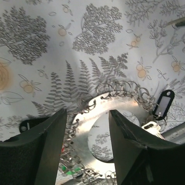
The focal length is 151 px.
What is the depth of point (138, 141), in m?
0.07
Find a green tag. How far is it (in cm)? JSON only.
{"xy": [70, 172], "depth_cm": 22.0}
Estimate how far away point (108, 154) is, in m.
0.23
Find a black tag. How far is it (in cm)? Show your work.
Position in the image: (163, 104)
Opposite edges: (156, 120), (170, 89)
Span in pixels = √((170 − 156)² + (120 − 89)²) = 34 px
Physical span ≈ 4.9 cm
Distance = focal length × physical span / span in pixels = 151 × 4.9 / 34 = 21.8 cm
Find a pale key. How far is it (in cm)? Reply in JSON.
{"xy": [152, 127], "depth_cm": 22.3}
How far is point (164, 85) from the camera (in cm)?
22.7
